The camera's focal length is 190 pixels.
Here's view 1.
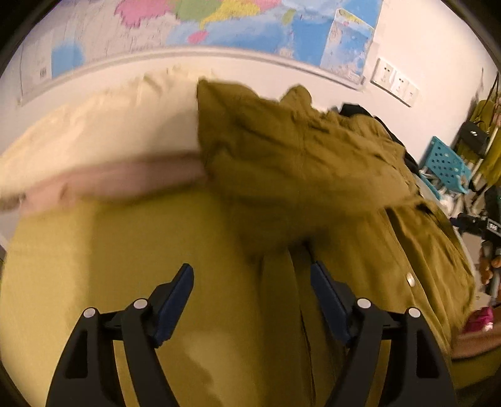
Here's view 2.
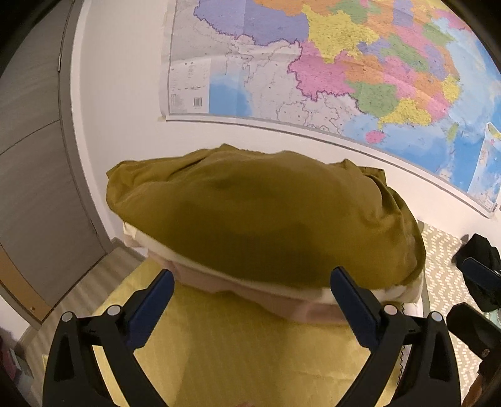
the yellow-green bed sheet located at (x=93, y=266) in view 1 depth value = 148 millimetres
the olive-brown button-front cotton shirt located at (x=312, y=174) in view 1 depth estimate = 224 millimetres
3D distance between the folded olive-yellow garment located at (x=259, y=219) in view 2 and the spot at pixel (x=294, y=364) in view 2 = 162 millimetres
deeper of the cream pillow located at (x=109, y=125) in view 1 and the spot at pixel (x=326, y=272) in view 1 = the cream pillow located at (x=109, y=125) in view 1
